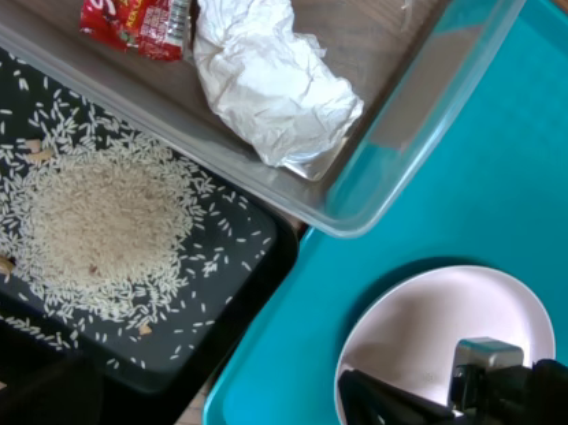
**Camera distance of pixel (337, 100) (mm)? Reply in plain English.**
The distance from the camera to pixel (337, 100) is 263mm.

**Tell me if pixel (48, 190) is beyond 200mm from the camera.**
yes

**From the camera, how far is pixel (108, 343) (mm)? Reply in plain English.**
The distance from the camera to pixel (108, 343) is 328mm.

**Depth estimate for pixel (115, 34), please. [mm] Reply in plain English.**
The estimated depth of pixel (115, 34) from the camera is 270mm.

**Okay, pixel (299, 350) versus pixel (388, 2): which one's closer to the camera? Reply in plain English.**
Checking pixel (299, 350) against pixel (388, 2), the one with less depth is pixel (388, 2).

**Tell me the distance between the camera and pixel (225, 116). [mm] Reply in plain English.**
The photo places pixel (225, 116) at a depth of 272mm.

